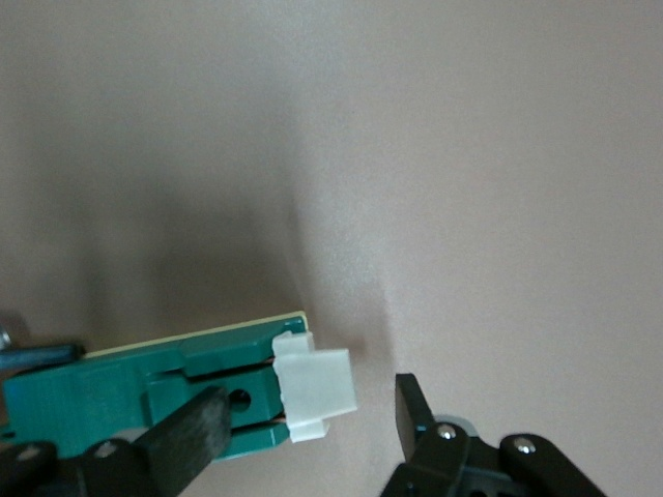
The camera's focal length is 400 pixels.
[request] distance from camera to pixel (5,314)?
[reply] Around 18.0 centimetres
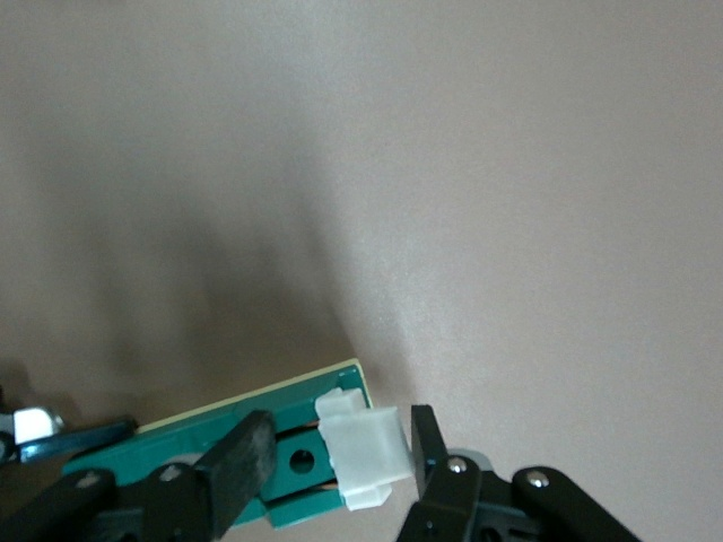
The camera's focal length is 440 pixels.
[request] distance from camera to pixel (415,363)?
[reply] Around 20.7 centimetres
